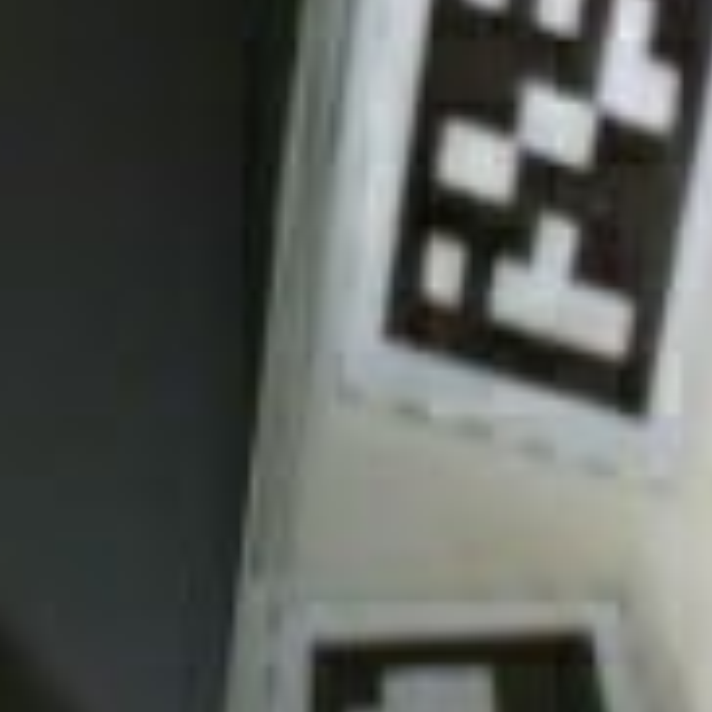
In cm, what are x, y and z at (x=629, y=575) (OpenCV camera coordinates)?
(2.1, 0.9, 9.3)

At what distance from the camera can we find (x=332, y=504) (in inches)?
3.56

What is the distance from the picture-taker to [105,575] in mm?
206

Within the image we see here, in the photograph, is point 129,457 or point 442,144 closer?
point 442,144

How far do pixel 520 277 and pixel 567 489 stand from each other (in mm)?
11

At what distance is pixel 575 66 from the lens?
8.3cm

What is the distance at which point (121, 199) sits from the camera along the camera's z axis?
19.0 centimetres

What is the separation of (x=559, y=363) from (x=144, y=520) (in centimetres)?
12.7

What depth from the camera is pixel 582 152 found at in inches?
3.31

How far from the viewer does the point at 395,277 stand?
86mm

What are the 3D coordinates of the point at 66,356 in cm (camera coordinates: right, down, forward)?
(-4.6, 0.0, 19.7)

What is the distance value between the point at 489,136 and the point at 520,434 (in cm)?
1.3

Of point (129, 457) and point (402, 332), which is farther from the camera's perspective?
point (129, 457)

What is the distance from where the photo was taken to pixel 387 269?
3.38 inches

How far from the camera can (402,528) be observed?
9.1 centimetres

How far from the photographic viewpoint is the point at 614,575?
0.09 metres

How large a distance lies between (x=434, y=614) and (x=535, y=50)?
25 mm

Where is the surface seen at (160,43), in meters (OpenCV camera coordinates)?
(-0.029, -0.026, 0.184)
